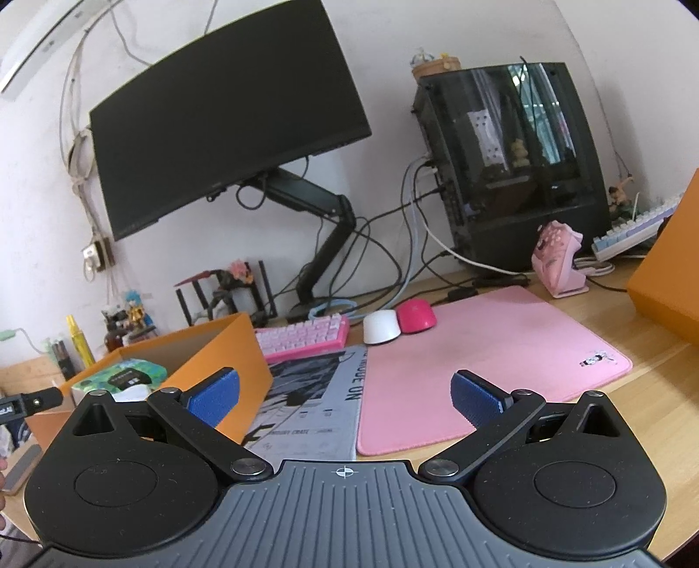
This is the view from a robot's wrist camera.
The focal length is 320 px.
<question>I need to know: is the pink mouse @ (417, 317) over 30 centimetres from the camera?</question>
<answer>Yes</answer>
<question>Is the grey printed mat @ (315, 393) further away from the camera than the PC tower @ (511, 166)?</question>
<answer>No</answer>
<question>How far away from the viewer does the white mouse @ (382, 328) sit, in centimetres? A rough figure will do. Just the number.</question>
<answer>50</answer>
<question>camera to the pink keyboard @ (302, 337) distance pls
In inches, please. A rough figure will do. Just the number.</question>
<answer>22</answer>
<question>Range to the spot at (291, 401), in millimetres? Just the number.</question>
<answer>396</answer>
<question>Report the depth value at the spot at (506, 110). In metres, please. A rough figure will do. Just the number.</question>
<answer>0.52</answer>
